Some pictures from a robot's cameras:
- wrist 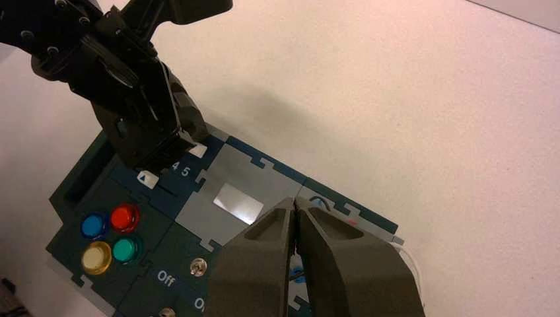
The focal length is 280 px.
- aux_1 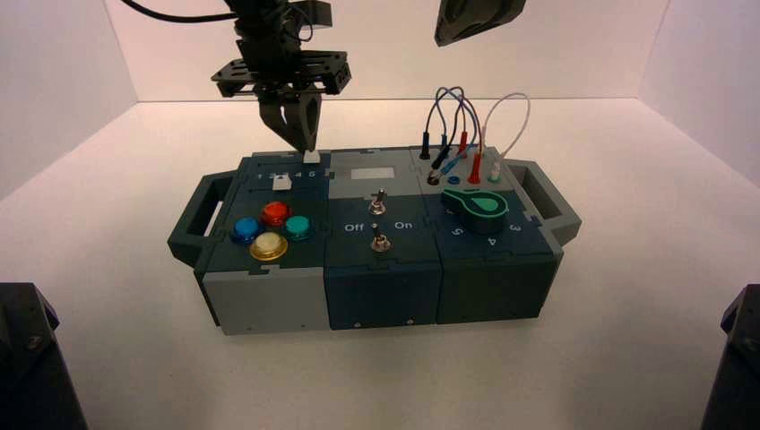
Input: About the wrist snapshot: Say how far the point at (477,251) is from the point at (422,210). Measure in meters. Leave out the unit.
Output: 0.074
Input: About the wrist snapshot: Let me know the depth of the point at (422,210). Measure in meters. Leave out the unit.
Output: 0.348
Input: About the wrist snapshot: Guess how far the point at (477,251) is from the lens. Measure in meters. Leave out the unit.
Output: 0.327
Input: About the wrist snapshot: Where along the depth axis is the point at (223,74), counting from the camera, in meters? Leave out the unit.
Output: 0.443
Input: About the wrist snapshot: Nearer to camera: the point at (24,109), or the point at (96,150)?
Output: point at (96,150)
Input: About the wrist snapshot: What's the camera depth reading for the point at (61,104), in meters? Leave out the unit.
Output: 0.462
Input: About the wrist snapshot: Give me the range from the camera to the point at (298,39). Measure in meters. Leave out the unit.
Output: 0.448
